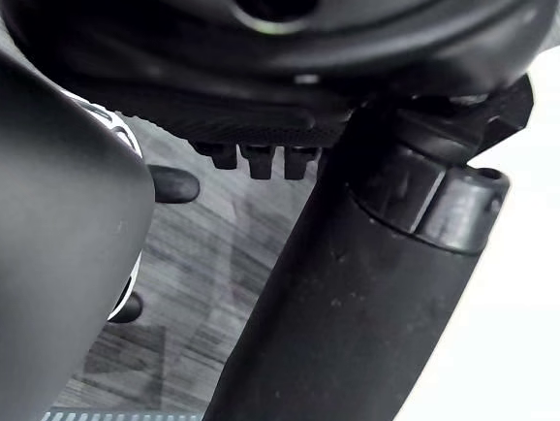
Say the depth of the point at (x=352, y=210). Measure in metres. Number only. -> 0.062
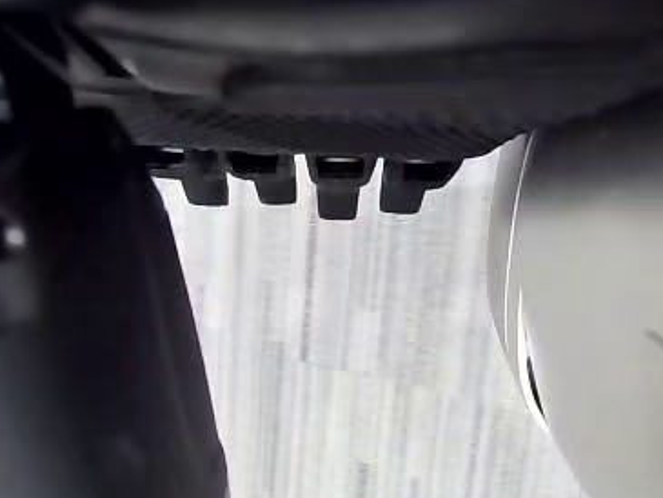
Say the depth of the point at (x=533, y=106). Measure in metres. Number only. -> 0.064
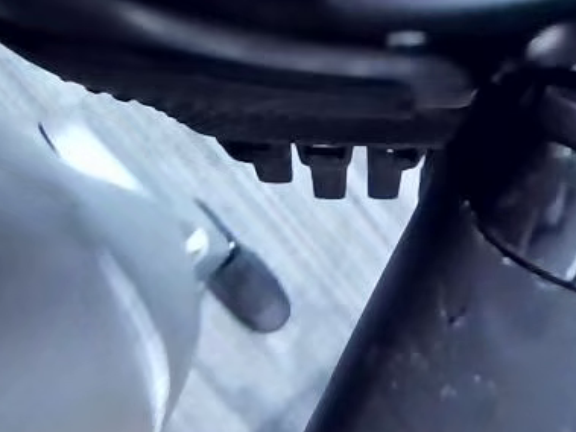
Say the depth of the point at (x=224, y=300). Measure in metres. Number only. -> 0.597
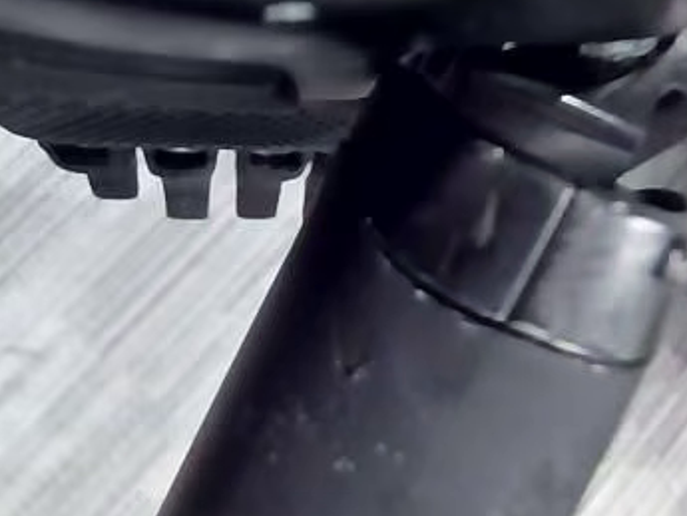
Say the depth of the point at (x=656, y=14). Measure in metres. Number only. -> 0.058
